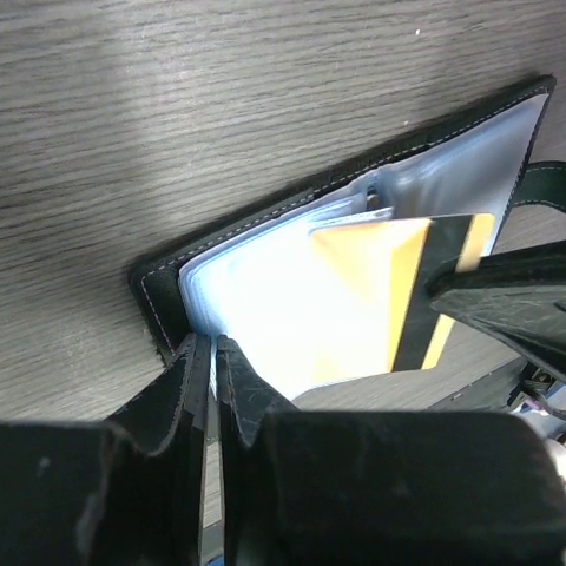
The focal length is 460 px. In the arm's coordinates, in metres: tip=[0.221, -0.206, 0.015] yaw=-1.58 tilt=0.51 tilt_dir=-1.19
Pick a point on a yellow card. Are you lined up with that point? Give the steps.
Yellow card: at (361, 296)
Spot straight below the gripper: (201, 330)
Offset right in the image ≈ 0.054 m
Offset up in the image ≈ 0.005 m
Image right, in the arm's axes = (cos(yaw), sin(yaw)) = (cos(-1.58), sin(-1.58)) = (-0.009, -1.000)
Image up, in the arm's axes = (-sin(yaw), cos(yaw)) = (1.000, -0.009)
Move = offset right * image right + offset up * image up = 0.054 * (-0.009, -1.000) + 0.005 * (1.000, -0.009) = (0.005, -0.054) m
Goal = tip + move = (0.221, -0.206) + (0.005, -0.054) = (0.226, -0.260) m
Distance to move = sqrt(0.005^2 + (-0.054)^2) = 0.054 m
Lined up (within 0.02 m)? 0.054 >= 0.02, so no
